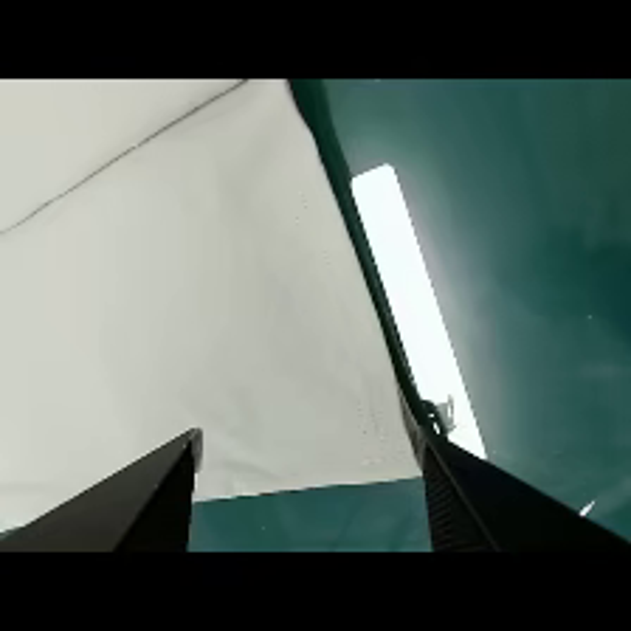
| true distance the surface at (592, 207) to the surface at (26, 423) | 35 centimetres. |
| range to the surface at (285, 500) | 34 centimetres. |
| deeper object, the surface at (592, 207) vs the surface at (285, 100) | The surface at (285, 100). |
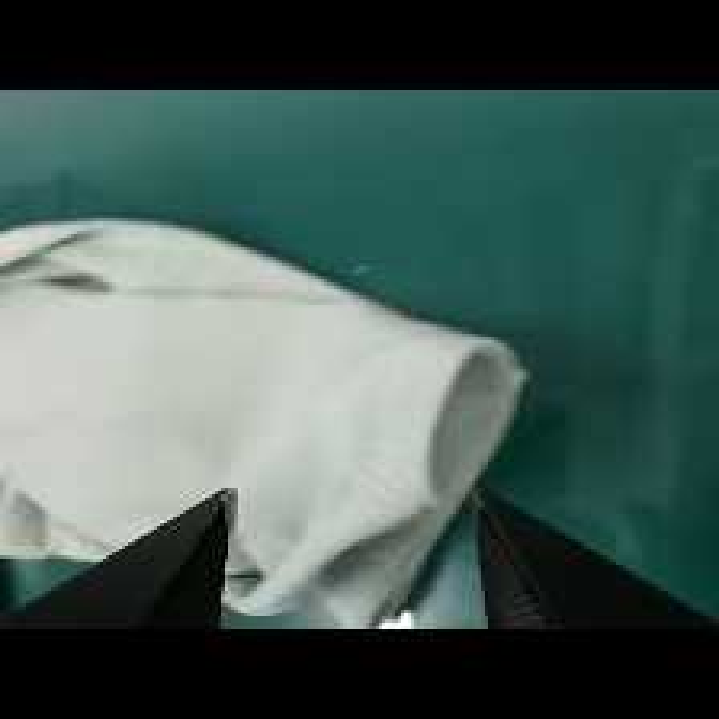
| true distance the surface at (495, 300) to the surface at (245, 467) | 13 centimetres. |
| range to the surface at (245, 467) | 34 centimetres. |
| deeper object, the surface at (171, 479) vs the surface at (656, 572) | The surface at (171, 479). |
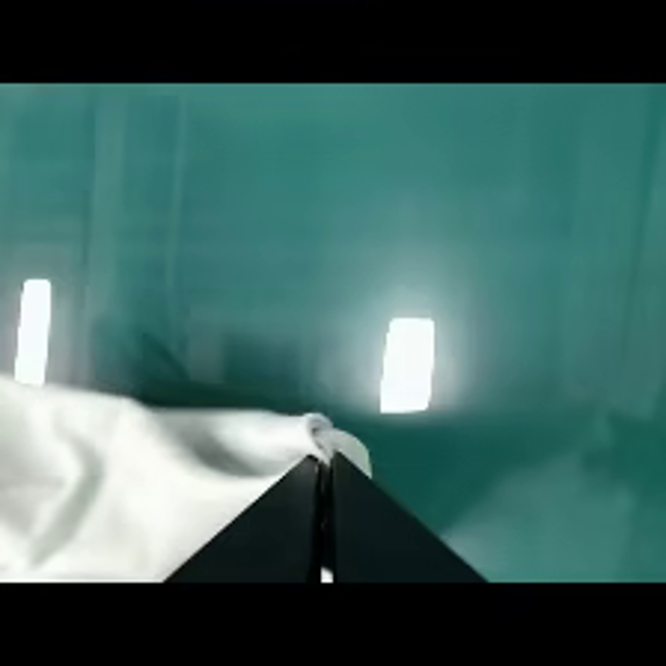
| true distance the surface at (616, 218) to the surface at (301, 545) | 25 centimetres. |
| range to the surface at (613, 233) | 30 centimetres. |
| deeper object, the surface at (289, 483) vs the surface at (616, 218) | The surface at (616, 218). |
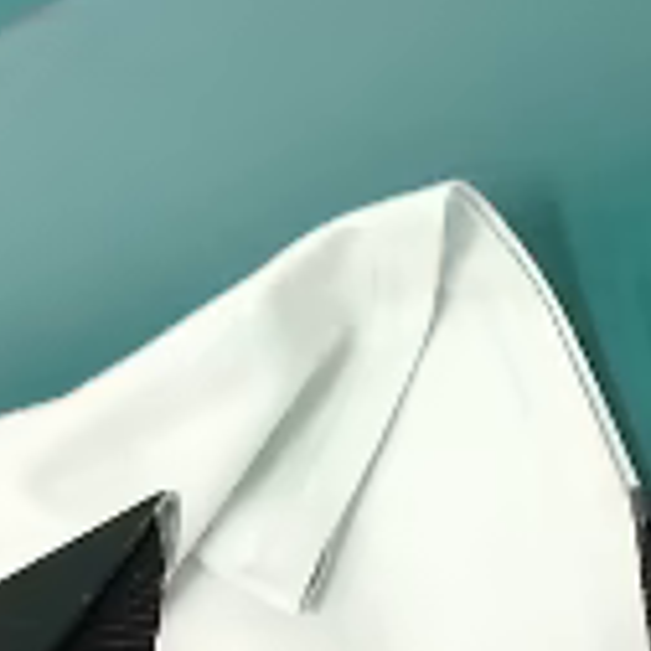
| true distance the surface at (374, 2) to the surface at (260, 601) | 22 centimetres. |
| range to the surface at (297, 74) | 45 centimetres. |
